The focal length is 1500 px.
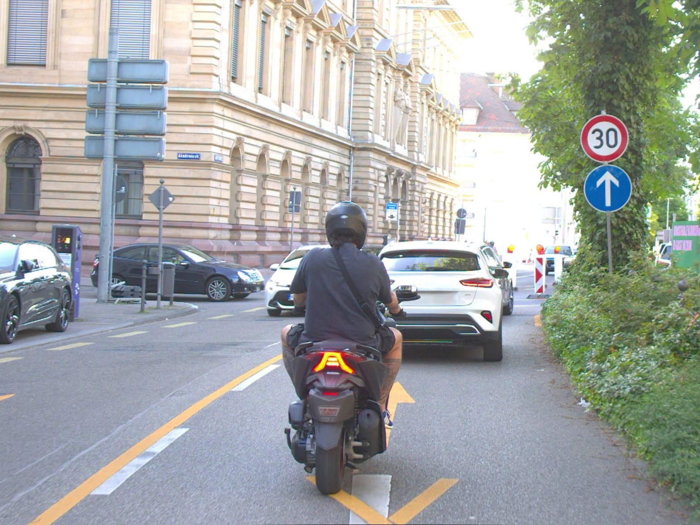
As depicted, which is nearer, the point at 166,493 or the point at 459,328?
the point at 166,493

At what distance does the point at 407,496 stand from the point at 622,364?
17.5ft

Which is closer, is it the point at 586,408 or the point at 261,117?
the point at 586,408

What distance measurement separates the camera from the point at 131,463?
1015 centimetres

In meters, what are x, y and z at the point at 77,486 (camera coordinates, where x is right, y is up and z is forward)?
(-1.65, -1.35, 9.14)

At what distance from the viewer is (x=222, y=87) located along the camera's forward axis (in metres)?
46.1

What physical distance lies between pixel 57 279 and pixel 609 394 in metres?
12.0

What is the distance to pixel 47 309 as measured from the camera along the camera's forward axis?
22.6 m

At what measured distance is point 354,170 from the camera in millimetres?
65462

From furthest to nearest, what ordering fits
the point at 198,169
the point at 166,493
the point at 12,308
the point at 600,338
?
1. the point at 198,169
2. the point at 12,308
3. the point at 600,338
4. the point at 166,493

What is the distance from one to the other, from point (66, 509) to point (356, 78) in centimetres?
5881

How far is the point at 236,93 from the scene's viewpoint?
45.8 meters

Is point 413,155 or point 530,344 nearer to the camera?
point 530,344

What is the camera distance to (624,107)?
66.1ft

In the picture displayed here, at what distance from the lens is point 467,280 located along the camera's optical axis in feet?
57.8

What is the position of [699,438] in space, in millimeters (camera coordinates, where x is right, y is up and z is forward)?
(1999, -997, 8537)

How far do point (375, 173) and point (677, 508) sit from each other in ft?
194

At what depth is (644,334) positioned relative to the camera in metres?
14.8

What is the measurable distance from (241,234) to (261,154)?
3.55 metres

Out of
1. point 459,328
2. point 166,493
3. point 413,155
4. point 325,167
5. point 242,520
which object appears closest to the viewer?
point 242,520

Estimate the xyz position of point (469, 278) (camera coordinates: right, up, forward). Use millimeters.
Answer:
(1403, -191, 17632)

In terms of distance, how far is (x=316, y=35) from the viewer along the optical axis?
57.8 m

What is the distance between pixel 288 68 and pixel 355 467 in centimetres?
4603
